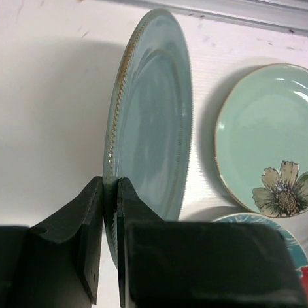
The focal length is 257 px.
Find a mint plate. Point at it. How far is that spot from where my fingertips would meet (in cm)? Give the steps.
Where the fingertips would meet: at (109, 182), depth ~ 14.9 cm
Mint plate: at (274, 138), depth ~ 33.5 cm
Forward = object depth - fingertip depth = 33.5 - 14.9 = 18.6 cm
Right of the fingertips ~ 21.2 cm
Down from the fingertips ~ -3.8 cm
Straight-line distance = sqrt(forward**2 + right**2 + down**2) = sqrt(18.6**2 + 21.2**2 + (-3.8)**2) = 28.5 cm
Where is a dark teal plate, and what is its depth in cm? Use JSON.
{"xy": [154, 125], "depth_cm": 21.0}
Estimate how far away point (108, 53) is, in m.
0.30
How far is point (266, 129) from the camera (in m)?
0.33
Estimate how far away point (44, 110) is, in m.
0.29
